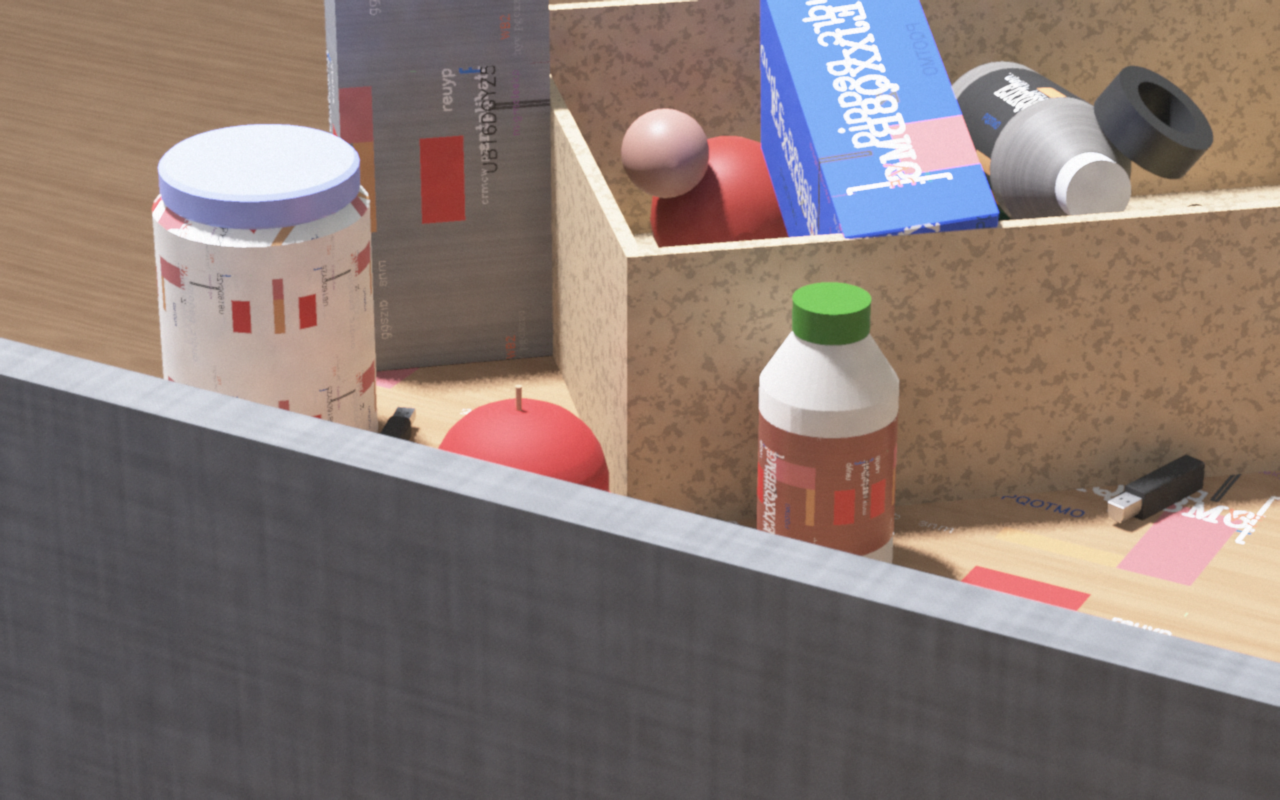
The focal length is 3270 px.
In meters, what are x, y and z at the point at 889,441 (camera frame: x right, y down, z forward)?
(0.096, 0.016, 1.257)

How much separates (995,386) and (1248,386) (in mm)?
109

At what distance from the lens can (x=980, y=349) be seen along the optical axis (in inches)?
51.76

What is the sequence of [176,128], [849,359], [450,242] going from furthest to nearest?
1. [176,128]
2. [450,242]
3. [849,359]

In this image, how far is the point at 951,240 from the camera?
1291 millimetres

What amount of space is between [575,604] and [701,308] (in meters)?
0.41

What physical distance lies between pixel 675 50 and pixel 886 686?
74.6 centimetres

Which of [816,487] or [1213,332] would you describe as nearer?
[816,487]

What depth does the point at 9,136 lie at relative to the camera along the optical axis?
3.86m

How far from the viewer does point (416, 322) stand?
1.45m

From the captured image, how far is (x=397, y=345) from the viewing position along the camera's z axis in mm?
1449

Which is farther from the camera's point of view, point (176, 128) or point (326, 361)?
point (176, 128)

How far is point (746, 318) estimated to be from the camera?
4.225 ft

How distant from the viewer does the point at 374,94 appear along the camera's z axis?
54.97 inches

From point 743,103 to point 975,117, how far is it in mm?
129

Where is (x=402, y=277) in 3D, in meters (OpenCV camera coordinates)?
(-0.104, -0.054, 1.435)

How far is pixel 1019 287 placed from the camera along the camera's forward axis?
1.31 meters
